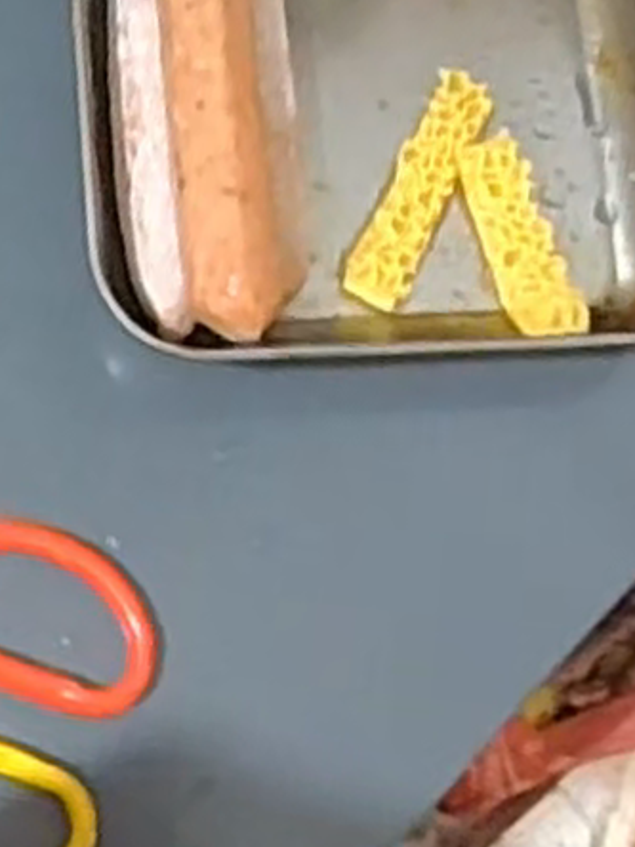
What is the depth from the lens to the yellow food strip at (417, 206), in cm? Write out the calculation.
Edge pixels: (475, 79), (362, 305)
Actual size parallel to the image plane ≈ 8.1 cm
Size in pixels = sqrt((475 - 362)^2 + (305 - 79)^2) = 253 px
Focal length ≈ 1500 px
Depth = focal length * actual size / size in pixels = 1500 * 8.1 / 253 = 48.0 cm
